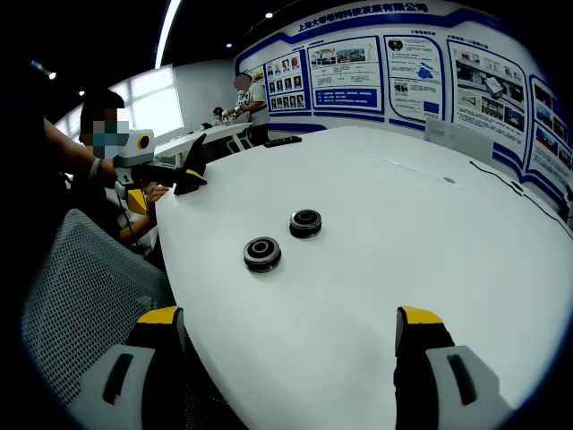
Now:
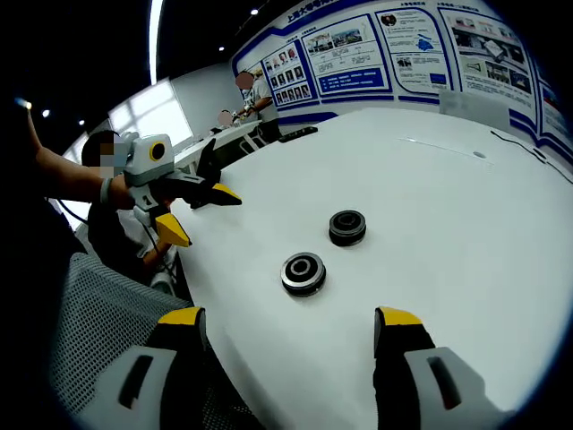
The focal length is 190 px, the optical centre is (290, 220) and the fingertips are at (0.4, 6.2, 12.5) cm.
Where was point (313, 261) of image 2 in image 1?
[271, 243]
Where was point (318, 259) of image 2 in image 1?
[275, 242]
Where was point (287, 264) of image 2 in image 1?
[250, 244]
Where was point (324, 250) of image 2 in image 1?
[282, 237]
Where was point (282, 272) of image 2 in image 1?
[245, 250]
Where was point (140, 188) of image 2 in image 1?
[124, 169]
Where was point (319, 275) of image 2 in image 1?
[275, 255]
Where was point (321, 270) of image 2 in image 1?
[277, 251]
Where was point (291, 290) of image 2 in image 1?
[249, 264]
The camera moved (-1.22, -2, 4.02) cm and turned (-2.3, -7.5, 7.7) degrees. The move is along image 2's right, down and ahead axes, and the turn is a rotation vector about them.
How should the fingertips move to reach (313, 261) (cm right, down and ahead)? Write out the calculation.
Same point in image 1: (271, 243)
Lens distortion: small
Without the rotation = (271, 243) rotated by (2.3, 7.5, -7.7) degrees = (299, 236)
Parallax in y = 236 − 261 = -25 px
Pixels from centre = 236 − 220 = 16 px
Depth = (focal length × move down − pixels from centre × move ahead) / parallax = (190 × (-2) − 16 × 4.02) / (-25) = (-380 − 64.32) / (-25) = -444.32 / (-25) = 17.8 cm
Right of the camera ≈ 2.3 cm
Down from the camera ≈ 3.9 cm
Offset = (right, down, depth) − fingertips = (2.3, 3.9, 17.8) − (0.4, 6.2, 12.5) = (1.9, -2.3, 5.3) cm
Would the fingertips close on that exact spot? no
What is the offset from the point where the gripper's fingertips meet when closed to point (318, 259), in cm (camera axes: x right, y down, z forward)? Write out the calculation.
Same point in image 1: (275, 242)
Lens distortion: small
Without the rotation = (275, 242) rotated by (2.3, 7.5, -7.7) degrees = (302, 234)
Parallax in y = 234 − 259 = -25 px
Pixels from centre = 234 − 220 = 14 px
Depth = (focal length × move down − pixels from centre × move ahead) / parallax = (190 × (-2) − 14 × 4.02) / (-25) = (-380 − 56.28) / (-25) = -436.28 / (-25) = 17.5 cm
Right of the camera = (x − centre x) × depth / focal length = (318 − 290) × 17.5 / 190 = 2.6 cm
Down from the camera = (y − centre y) × depth / focal length = (259 − 220) × 17.5 / 190 = 3.6 cm
Offset = (right, down, depth) − fingertips = (2.6, 3.6, 17.5) − (0.4, 6.2, 12.5) = (2.2, -2.6, 5.0) cm
Would the fingertips close on that exact spot? no
